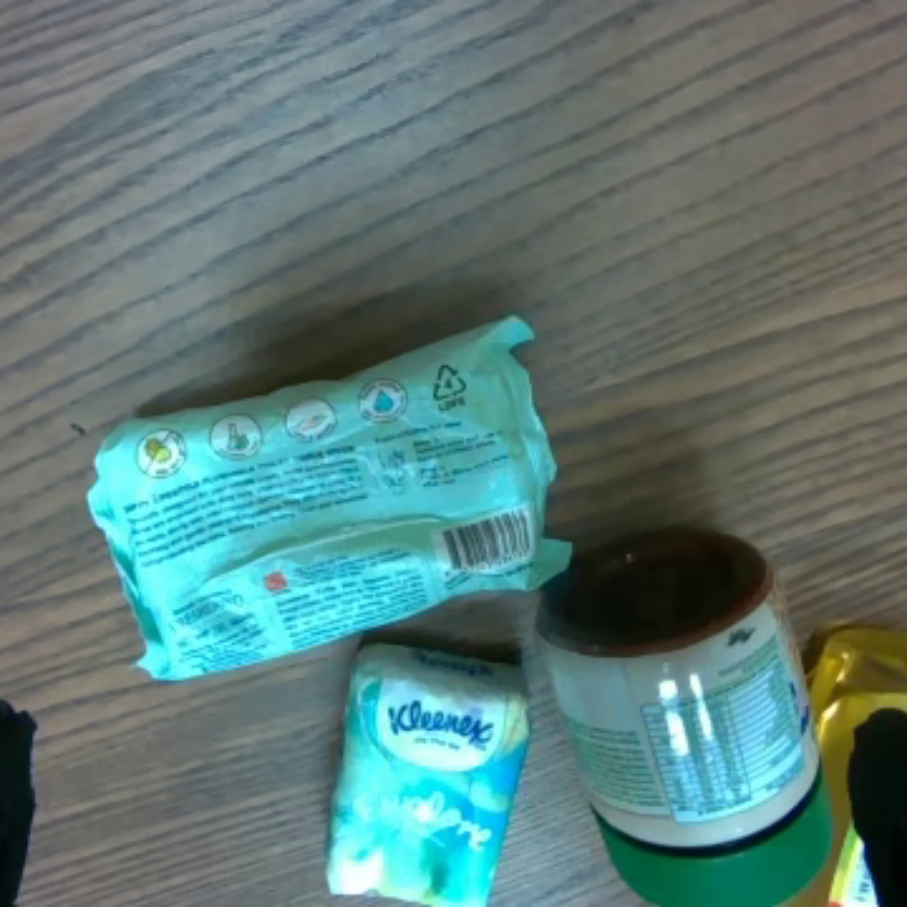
[request] Should the camera swing left or right to carry the green lid away from the centre of the view?
[reply] left
[request] If the frame were rotated by two half-turns, where would the green-lidded jar sit relative to the teal packet at [321, 505], right or left?
[reply] right
[request] Putting the green-lidded jar and the teal wipes pack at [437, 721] in a lunchbox without changing their sideways order in the image, on which side does the teal wipes pack end up: left or right?
[reply] left
[request] Which way should the wrist camera pan, right or left, to bring the green lid to the middle of the image?
[reply] right
[request] If the robot must leave behind whichever item appears nearer the bottom of the photo, which of the green lid or the green-lidded jar does it take?
[reply] the green-lidded jar
